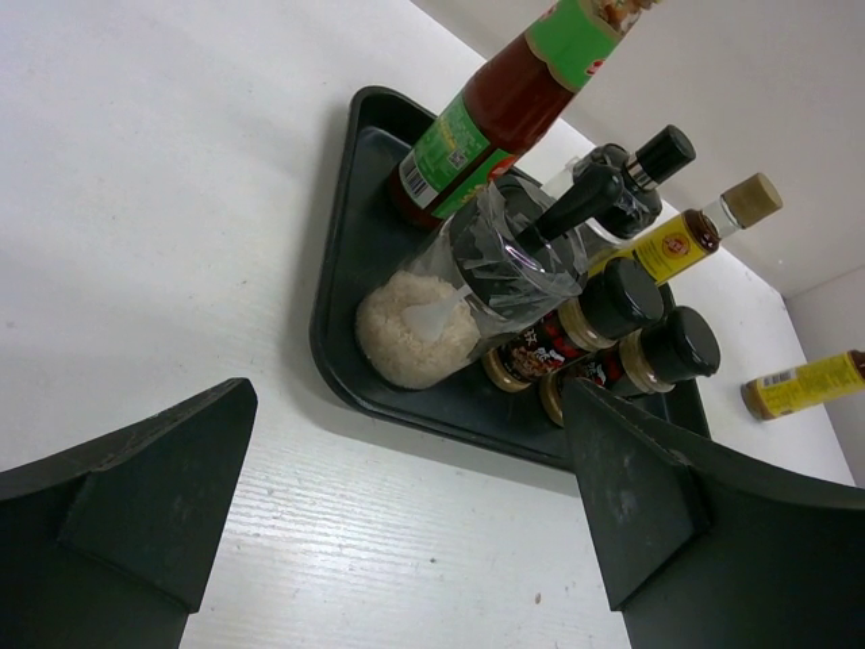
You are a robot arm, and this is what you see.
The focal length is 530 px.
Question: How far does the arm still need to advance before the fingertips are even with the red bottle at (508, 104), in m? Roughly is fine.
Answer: Approx. 0.19 m

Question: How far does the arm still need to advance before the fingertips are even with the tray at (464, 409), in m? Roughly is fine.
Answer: Approx. 0.08 m

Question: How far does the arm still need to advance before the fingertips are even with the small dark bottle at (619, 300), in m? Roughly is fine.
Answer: Approx. 0.09 m

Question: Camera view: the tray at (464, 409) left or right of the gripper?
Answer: Right

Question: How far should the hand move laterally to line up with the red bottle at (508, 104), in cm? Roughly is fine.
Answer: 5 cm to the right

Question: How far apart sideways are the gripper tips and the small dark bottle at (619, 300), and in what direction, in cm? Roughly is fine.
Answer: 10 cm to the right

